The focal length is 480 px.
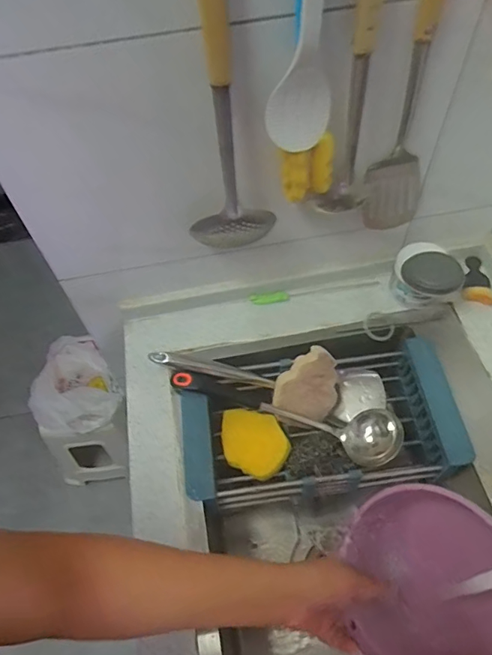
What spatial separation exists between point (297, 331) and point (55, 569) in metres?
0.47

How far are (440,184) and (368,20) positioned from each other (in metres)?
0.29

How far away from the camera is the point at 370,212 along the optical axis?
630 mm

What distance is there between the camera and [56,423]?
1.17 metres

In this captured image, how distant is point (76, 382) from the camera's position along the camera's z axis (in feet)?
3.93

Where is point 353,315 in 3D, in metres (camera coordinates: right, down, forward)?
(0.168, -0.019, 0.742)

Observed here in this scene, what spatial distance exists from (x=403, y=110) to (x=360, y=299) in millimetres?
301

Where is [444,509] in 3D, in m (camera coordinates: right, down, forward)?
(0.203, 0.186, 0.488)

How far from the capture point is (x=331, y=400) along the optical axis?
0.72 metres

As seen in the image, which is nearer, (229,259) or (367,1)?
(367,1)

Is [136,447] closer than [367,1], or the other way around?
[367,1]

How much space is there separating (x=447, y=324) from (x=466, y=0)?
49.8cm

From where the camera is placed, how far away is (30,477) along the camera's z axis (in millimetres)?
1455

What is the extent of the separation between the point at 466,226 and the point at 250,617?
0.62 meters

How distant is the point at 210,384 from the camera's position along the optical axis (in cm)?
69.2

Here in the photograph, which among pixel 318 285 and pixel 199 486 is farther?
pixel 318 285

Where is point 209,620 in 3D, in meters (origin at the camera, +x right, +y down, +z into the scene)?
(-0.031, 0.252, 0.409)

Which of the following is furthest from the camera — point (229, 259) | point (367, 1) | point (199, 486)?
point (229, 259)

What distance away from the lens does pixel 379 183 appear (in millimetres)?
617

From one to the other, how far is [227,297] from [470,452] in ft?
1.34

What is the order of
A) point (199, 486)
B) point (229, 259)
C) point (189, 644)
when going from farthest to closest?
point (229, 259)
point (199, 486)
point (189, 644)

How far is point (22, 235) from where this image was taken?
1973mm

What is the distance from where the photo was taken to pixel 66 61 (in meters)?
0.45
